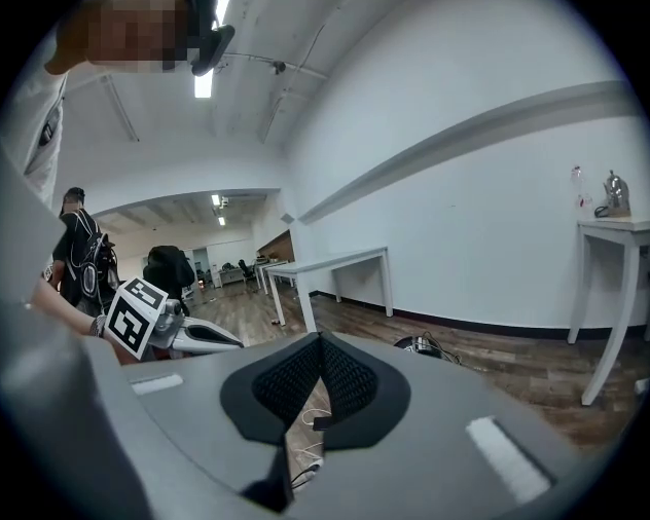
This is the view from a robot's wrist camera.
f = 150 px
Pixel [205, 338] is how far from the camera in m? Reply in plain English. I'd estimate 0.20 m.
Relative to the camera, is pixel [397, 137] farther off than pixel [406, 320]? no
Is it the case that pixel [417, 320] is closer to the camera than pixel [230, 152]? yes
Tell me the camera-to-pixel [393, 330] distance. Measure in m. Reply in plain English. 1.33 m, roughly.
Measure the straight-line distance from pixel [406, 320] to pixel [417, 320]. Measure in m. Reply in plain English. Roughly 0.11 m in a straight line.
